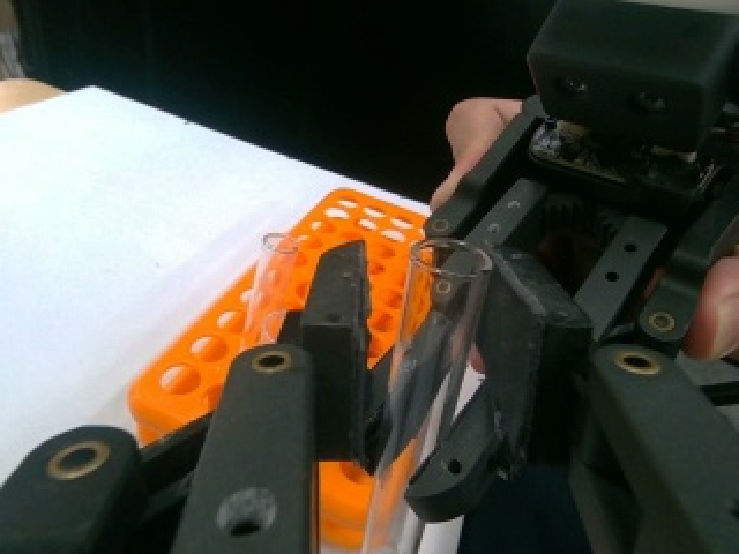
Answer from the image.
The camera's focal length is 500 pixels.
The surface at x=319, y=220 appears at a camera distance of 14 inches.
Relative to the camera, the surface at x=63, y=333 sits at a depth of 11 inches.
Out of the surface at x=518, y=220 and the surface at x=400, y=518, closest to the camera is the surface at x=400, y=518.
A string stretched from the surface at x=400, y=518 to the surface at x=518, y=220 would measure 3 inches.
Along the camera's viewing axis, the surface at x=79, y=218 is 15 inches out.
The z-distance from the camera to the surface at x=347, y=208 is 15 inches.
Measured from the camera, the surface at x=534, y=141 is 6 inches away.
